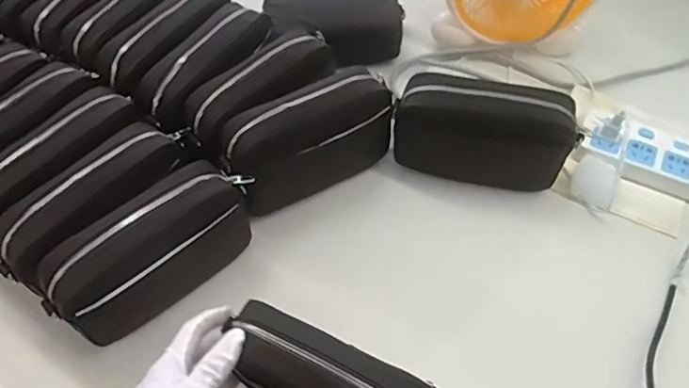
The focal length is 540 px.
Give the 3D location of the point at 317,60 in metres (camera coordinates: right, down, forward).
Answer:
(-0.031, -0.154, 0.623)

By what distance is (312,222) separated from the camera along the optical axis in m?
0.637

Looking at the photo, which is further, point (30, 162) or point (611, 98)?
point (611, 98)

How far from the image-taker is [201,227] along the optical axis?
0.519 meters

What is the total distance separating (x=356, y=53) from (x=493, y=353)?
414 millimetres

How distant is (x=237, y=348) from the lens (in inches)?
16.51

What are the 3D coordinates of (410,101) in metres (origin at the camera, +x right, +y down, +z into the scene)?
(0.072, -0.101, 0.590)

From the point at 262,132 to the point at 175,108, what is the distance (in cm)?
11.5

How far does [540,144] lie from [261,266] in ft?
1.117

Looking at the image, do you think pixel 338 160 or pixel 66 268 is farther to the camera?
pixel 338 160

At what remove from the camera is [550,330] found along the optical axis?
0.565 m

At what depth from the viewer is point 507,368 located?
0.553m

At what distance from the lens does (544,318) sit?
22.51 inches

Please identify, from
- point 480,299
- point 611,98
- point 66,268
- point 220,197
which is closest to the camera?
point 66,268

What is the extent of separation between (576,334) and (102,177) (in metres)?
0.502

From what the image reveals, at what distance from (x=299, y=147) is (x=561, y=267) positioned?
0.314 meters

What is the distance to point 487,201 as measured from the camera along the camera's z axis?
2.143ft

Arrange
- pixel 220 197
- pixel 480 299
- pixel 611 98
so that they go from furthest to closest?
1. pixel 611 98
2. pixel 480 299
3. pixel 220 197

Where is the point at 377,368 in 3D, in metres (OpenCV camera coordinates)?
(0.026, 0.138, 0.428)

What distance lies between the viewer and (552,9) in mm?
725

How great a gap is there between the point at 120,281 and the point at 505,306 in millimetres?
392

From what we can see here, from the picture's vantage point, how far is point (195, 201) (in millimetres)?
506

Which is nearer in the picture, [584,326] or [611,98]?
[584,326]
